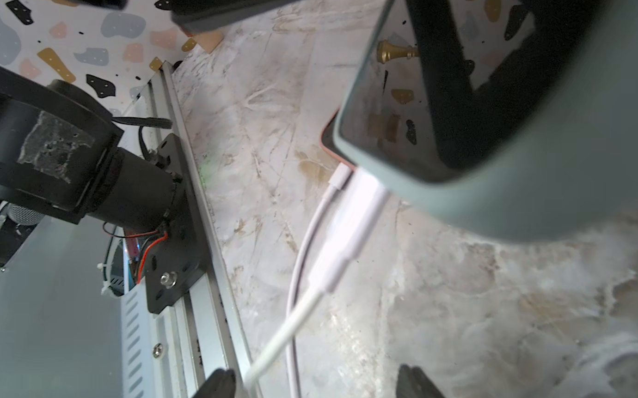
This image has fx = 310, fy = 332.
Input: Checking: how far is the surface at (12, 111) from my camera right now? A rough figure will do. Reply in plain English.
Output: From the lens, the surface at (12, 111) is about 20 centimeters away.
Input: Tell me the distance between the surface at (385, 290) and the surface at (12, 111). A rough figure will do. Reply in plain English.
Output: The surface at (385, 290) and the surface at (12, 111) sit about 25 centimeters from each other.
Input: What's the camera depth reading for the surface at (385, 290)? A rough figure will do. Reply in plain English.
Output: The camera depth at the surface at (385, 290) is 17 centimeters.
